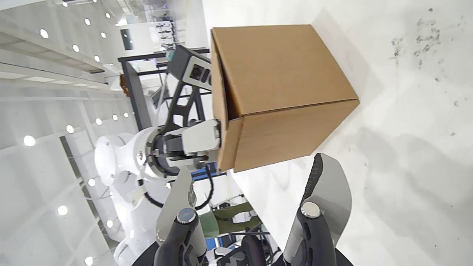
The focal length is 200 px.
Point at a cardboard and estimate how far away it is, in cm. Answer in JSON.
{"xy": [282, 93], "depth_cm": 11.7}
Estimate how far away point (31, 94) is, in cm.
329.1
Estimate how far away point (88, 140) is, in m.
4.32
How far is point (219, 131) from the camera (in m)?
0.14
